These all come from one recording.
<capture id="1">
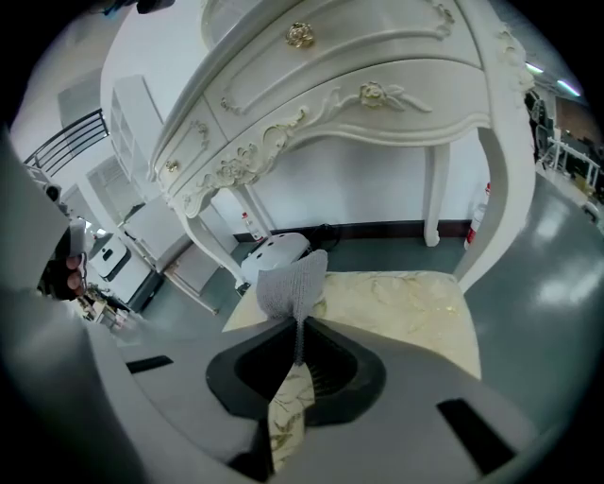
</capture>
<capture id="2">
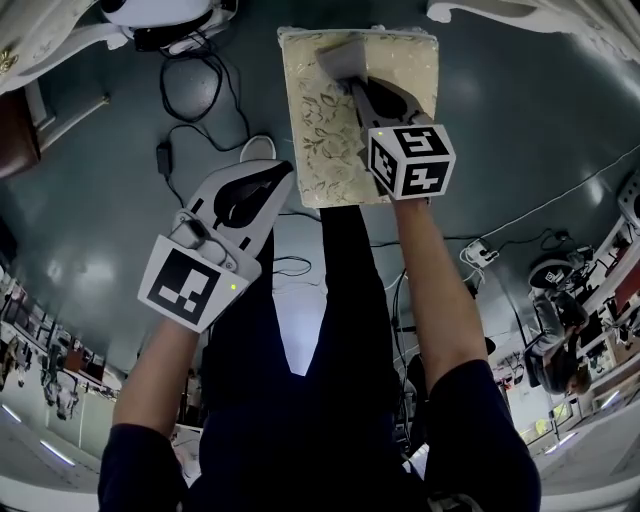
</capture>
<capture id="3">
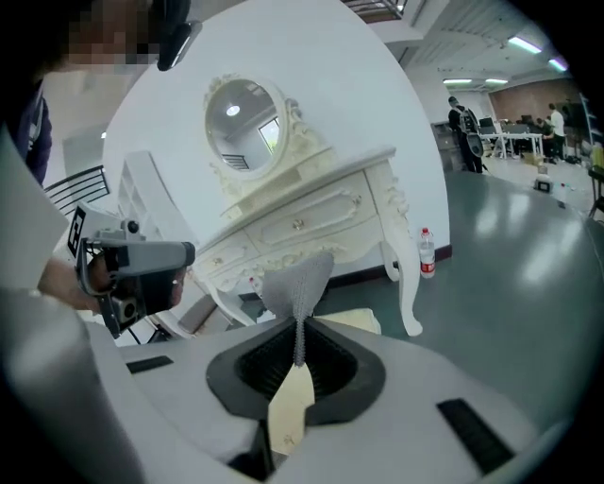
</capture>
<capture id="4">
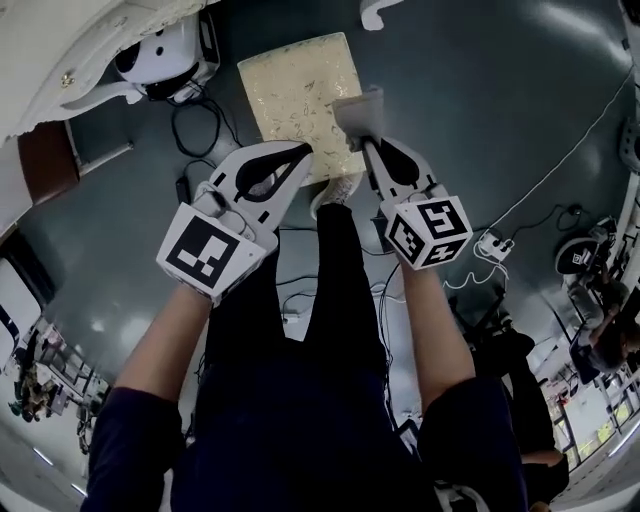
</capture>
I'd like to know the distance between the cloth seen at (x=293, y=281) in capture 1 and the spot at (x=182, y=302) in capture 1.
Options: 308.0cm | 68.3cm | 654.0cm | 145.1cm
145.1cm
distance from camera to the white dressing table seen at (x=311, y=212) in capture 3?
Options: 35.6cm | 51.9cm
35.6cm
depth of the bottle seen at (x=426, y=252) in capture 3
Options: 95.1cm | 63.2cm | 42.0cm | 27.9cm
63.2cm
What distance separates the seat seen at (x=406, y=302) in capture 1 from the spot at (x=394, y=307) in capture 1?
1.1cm.
